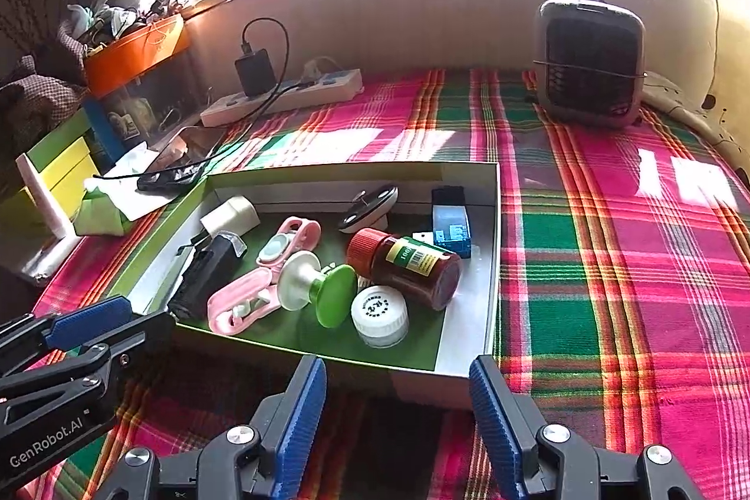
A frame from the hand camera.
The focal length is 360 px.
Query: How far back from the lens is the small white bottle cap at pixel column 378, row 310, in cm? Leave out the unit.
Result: 17.4
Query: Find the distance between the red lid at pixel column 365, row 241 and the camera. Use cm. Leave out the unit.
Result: 19.3
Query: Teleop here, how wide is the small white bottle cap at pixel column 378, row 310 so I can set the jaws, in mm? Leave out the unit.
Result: 27
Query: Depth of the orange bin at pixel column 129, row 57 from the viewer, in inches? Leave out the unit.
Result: 15.6
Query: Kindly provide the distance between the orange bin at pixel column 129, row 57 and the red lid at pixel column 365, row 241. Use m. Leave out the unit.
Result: 0.576
